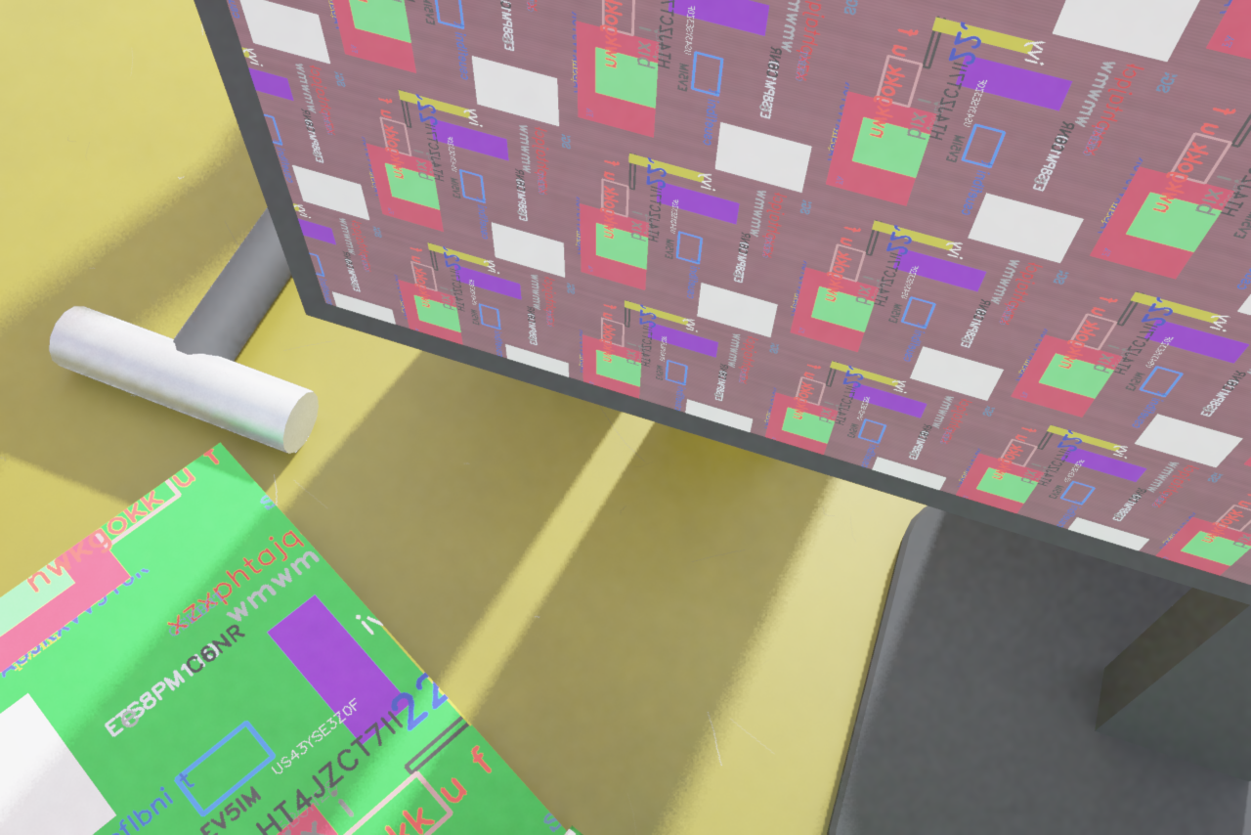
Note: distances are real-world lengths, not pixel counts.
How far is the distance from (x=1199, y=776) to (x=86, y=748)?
1.298 ft

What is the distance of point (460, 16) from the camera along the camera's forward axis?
0.239 meters

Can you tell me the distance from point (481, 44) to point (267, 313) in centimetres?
32.9

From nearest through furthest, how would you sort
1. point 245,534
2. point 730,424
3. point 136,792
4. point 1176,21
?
point 1176,21
point 730,424
point 136,792
point 245,534

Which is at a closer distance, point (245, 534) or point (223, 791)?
point (223, 791)

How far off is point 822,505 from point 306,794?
0.741 feet

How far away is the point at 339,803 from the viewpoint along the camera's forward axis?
0.427 m

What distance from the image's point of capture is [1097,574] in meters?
0.478

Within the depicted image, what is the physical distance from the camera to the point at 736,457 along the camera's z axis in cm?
51.2

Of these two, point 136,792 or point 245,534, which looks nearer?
point 136,792

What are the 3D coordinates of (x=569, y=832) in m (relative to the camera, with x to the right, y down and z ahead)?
(-0.016, 0.117, 0.346)

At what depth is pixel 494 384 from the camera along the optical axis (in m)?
0.528

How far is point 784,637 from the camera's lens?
0.473m

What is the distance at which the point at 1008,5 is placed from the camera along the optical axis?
0.196 meters

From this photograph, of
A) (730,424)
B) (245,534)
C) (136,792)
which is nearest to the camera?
(730,424)

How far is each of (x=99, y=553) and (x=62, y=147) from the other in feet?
0.746

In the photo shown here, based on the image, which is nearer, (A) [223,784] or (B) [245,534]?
(A) [223,784]

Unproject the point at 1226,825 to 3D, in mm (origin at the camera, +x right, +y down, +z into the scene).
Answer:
(210, 143, 431)

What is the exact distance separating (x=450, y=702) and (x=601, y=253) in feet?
0.721

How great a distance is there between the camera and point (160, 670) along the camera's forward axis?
1.475ft

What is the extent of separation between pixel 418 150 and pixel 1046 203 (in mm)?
136

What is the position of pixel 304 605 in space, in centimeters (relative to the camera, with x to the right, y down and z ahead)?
(-12.1, 7.1, 46.3)

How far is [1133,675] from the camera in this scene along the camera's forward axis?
423 millimetres
